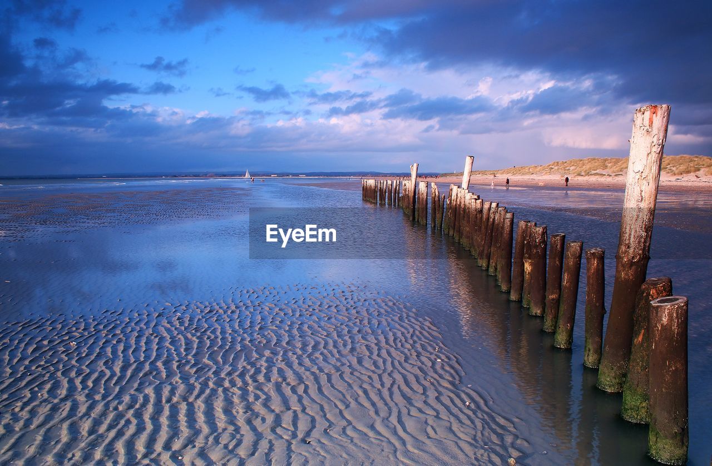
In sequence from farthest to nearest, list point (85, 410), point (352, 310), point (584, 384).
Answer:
point (352, 310) > point (584, 384) > point (85, 410)

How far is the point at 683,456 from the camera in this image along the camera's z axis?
4039mm

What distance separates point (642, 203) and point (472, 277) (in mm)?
5912

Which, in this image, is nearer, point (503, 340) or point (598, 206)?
point (503, 340)

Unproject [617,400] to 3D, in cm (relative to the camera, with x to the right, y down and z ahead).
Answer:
(296, 190, 518)

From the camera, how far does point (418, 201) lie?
21.3 m

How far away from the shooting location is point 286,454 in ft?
13.4

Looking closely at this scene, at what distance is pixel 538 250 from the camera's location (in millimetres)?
7812

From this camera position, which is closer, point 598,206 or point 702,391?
point 702,391

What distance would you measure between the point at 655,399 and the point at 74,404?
5733mm

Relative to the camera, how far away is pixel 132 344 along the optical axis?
6.56 metres

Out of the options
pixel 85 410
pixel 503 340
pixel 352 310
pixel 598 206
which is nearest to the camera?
pixel 85 410

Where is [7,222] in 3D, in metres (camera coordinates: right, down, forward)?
(-15.69, -0.46, 20.62)

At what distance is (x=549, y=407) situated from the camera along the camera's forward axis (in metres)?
5.04

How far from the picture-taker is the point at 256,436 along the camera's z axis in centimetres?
433

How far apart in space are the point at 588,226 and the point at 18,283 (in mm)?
18768

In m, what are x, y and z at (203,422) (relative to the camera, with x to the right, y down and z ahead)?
(-1.51, 1.88, 4.54)

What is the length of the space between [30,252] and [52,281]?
4.36 m

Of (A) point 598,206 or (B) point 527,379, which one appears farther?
(A) point 598,206

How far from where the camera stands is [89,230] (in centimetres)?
1814

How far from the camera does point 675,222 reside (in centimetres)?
1891

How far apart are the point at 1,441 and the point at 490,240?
993cm

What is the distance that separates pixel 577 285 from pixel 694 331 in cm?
234
